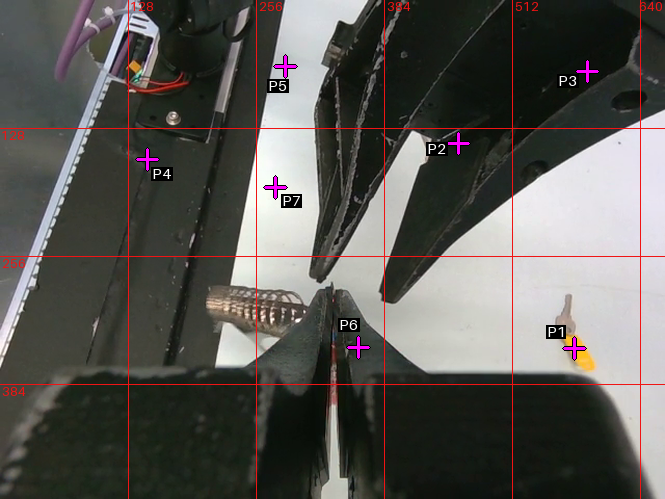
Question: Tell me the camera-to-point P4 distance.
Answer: 401 millimeters

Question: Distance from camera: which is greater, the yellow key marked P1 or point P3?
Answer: the yellow key marked P1

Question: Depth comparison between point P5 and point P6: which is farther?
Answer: point P5

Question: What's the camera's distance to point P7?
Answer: 432 millimeters

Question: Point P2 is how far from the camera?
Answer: 160 millimeters

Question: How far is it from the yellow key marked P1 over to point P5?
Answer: 471 millimeters

